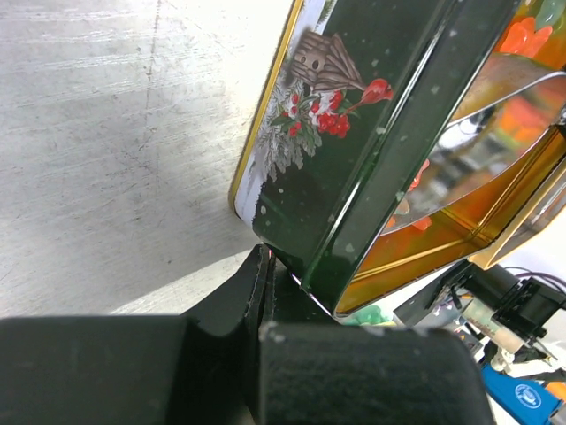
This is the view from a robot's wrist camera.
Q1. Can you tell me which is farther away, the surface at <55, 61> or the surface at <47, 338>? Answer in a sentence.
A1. My answer is the surface at <55, 61>.

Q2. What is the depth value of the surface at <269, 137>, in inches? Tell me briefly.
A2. Estimated at 4.4 inches.

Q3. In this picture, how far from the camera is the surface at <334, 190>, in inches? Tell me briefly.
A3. Around 3.9 inches.

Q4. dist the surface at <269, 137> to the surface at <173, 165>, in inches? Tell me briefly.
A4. Approximately 1.2 inches.

